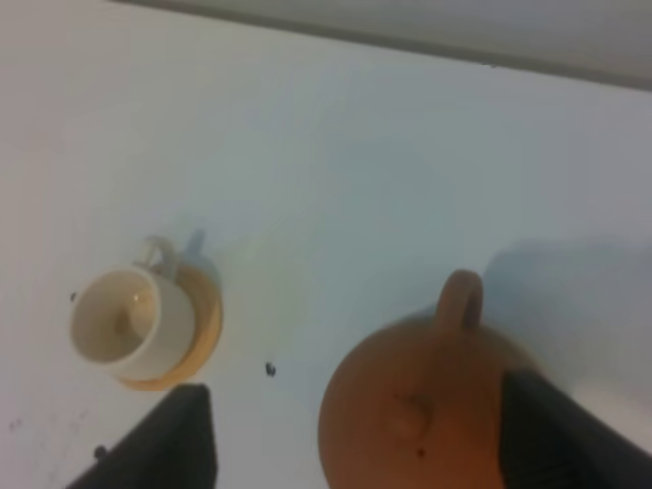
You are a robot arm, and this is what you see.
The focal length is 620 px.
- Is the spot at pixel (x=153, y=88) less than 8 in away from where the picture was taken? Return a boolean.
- False
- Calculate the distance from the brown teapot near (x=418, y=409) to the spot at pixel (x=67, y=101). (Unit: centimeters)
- 33.3 cm.
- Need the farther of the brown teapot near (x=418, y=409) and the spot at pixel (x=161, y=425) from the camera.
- The brown teapot near (x=418, y=409).
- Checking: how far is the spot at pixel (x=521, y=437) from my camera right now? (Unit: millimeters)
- 111 mm.
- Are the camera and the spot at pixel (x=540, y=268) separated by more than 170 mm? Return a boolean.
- True
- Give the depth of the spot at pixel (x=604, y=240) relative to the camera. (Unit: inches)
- 11.3 in.
